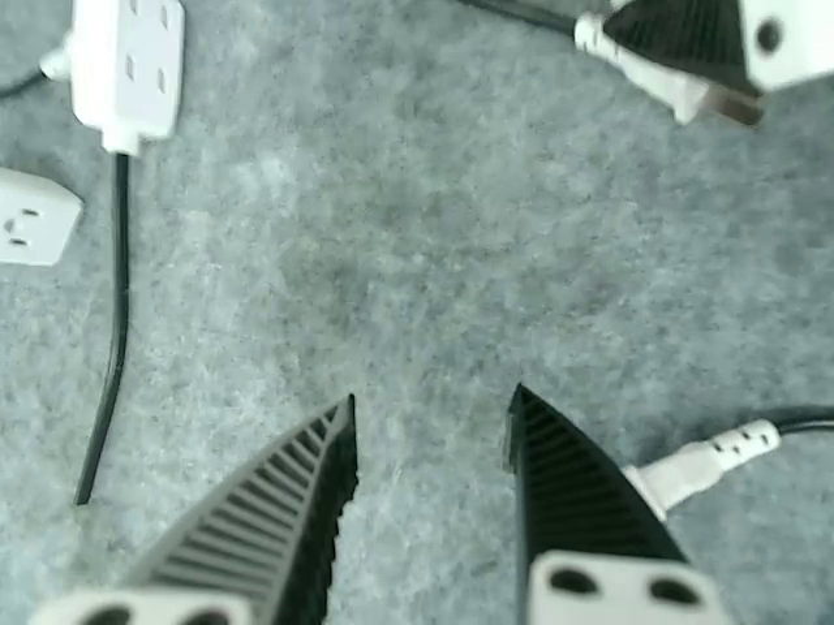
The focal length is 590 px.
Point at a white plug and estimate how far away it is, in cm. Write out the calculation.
Location: (39, 211)
Endpoints: (41, 177), (41, 264)
Apparent size = 264 - 177 = 87 px
Actual size ≈ 3.3 cm
Depth = focal length * actual size / apparent size = 590 * 3.3 / 87 = 22.4 cm
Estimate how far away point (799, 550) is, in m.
0.147
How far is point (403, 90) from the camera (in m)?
0.184
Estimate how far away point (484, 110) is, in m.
0.176
